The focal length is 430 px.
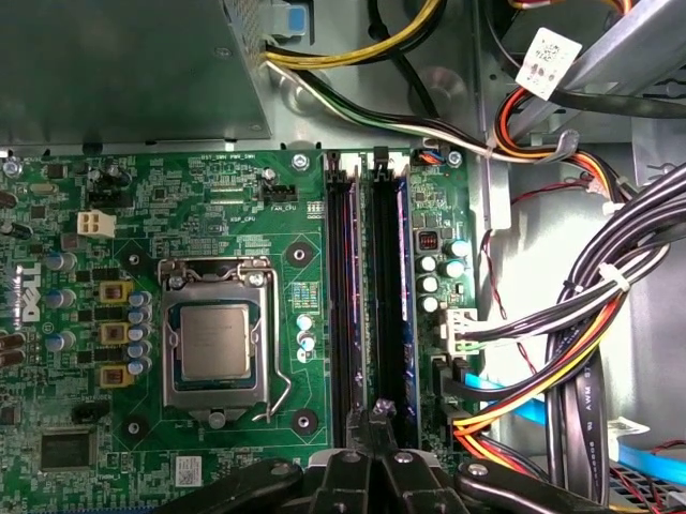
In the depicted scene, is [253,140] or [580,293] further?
[253,140]

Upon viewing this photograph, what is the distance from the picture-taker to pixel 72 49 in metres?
0.13

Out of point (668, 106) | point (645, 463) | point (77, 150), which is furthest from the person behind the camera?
point (77, 150)

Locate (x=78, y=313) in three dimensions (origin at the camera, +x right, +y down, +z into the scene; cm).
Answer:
(-11.9, 2.3, 19.0)

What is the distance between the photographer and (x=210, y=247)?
0.20 meters

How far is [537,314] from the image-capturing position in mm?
151

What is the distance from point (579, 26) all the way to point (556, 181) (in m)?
0.07

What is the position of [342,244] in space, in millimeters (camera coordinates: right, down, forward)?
(0, -8, 194)

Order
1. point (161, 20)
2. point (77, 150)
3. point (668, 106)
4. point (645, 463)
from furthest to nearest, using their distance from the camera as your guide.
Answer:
point (77, 150), point (645, 463), point (668, 106), point (161, 20)

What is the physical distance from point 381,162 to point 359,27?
3.34 inches

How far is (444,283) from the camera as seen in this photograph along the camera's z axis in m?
0.19

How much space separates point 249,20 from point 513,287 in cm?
16.7

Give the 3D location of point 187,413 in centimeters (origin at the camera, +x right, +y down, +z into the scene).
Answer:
(-6.9, 6.8, 18.9)

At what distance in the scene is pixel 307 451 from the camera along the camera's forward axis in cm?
19.0

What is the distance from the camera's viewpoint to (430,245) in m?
0.19

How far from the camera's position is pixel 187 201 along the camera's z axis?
0.20 m

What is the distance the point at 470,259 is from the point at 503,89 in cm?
8.9

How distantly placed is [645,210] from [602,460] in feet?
0.28

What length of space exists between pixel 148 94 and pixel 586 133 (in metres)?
0.19

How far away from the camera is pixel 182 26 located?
12.0cm

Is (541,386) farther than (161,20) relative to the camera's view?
Yes

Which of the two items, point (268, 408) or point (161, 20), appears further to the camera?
point (268, 408)

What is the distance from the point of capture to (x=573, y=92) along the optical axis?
13.7 centimetres
